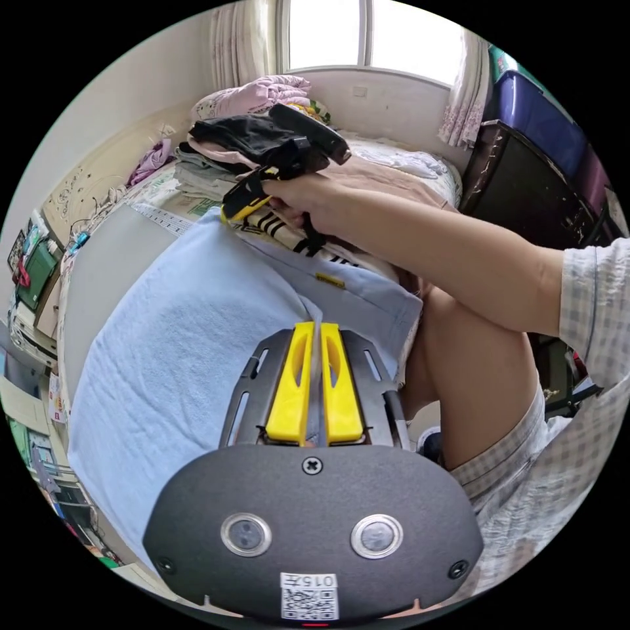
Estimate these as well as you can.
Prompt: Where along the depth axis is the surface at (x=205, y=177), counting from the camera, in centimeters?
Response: approximately 38.3 cm

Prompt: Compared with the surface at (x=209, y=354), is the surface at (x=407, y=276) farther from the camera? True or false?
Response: true

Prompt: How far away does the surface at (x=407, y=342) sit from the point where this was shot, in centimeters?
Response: approximately 20.6 cm

